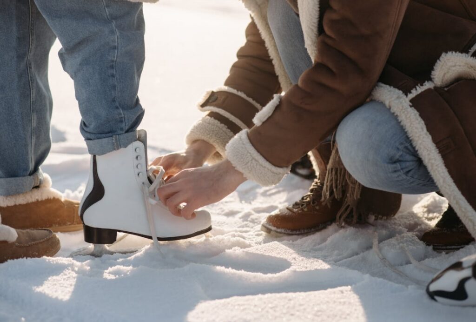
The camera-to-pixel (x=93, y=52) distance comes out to 1.55 m.
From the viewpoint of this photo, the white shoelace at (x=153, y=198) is 1.61 m away.
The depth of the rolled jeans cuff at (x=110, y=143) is 1.58 m.
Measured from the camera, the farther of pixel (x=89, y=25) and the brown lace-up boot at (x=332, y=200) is the brown lace-up boot at (x=332, y=200).
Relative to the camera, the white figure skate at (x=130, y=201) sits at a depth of 1.62 m.
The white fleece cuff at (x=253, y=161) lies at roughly 1.52 m from the camera.
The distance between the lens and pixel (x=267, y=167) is 1.52 m.
